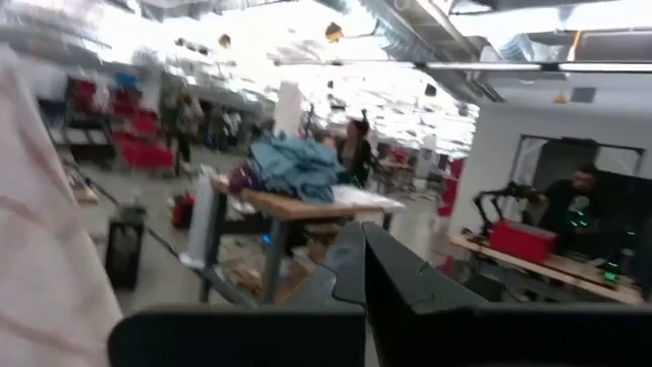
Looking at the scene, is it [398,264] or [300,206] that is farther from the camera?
[300,206]

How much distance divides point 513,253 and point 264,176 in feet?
7.044

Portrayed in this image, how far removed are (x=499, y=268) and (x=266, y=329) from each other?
3.284m

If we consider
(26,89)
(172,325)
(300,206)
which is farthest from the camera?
(300,206)

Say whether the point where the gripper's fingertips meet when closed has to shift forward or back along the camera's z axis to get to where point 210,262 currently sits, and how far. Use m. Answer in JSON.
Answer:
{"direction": "forward", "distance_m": 2.029}

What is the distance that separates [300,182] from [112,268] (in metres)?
1.591

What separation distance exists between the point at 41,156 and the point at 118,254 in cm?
245.8

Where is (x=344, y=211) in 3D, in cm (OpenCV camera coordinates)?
(12.3, 16.3, 194.6)

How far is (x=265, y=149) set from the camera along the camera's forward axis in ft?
6.338

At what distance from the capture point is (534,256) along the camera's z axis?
8.409 feet

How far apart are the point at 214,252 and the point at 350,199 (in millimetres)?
953

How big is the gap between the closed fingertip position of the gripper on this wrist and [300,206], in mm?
1642

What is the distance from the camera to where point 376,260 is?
0.079 metres

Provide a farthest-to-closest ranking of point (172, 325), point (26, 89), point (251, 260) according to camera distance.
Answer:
point (251, 260), point (26, 89), point (172, 325)

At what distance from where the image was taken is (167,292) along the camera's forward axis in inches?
98.26

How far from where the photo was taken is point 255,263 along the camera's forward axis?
221.0 cm

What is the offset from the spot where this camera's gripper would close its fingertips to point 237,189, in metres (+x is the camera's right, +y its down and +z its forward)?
(-0.503, 0.013, 1.788)

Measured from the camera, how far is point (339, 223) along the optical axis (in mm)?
2837

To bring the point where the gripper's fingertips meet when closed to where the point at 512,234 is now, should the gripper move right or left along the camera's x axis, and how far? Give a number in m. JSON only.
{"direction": "right", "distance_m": 1.552}

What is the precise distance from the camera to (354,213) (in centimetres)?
202.9

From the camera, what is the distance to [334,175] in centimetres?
205.2

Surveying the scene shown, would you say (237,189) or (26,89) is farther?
(237,189)

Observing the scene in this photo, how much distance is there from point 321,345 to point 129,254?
2.790 m

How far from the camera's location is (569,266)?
252.5 centimetres

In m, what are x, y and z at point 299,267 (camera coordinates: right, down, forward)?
(-0.170, 0.572, 2.261)

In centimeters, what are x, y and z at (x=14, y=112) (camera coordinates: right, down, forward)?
(-25.4, -5.8, 26.9)

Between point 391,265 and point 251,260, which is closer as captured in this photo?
point 391,265
